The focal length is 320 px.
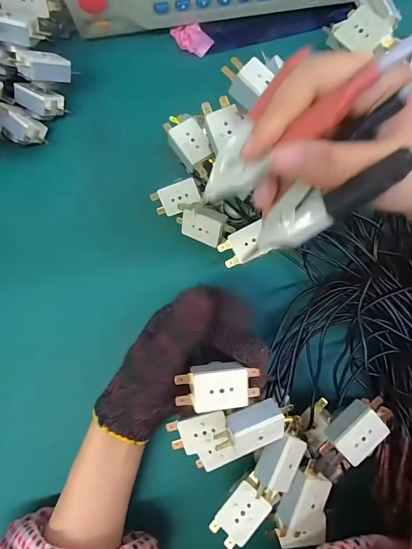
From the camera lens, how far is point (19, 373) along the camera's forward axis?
1.817 feet

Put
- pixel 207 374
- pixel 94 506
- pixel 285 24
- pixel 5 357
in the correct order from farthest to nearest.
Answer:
pixel 5 357 → pixel 285 24 → pixel 94 506 → pixel 207 374

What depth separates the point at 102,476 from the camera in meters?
0.257

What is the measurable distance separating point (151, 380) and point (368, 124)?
20.6cm

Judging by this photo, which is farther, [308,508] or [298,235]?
[308,508]

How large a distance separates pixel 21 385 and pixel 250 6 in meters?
0.627

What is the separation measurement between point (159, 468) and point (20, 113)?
365 mm

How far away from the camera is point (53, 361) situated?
590mm

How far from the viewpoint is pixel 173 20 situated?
1.052 feet

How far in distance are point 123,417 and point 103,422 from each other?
0.015 metres

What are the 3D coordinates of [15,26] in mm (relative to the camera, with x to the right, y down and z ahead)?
(-159, -208, 271)

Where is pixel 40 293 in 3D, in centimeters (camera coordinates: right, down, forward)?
(-27.1, 3.2, 53.2)

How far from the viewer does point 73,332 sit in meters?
0.607

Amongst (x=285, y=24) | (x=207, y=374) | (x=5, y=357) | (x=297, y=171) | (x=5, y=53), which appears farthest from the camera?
(x=5, y=357)

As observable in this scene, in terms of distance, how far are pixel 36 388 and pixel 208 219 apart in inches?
19.05

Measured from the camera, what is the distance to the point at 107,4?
295mm

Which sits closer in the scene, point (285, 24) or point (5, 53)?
point (5, 53)

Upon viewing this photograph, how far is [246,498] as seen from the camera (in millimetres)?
244

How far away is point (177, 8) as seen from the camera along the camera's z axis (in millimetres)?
311

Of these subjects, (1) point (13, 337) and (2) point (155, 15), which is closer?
(2) point (155, 15)

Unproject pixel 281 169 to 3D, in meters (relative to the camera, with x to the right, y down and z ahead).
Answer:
(0.034, -0.048, 0.147)

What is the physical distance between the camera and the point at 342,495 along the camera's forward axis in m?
0.338
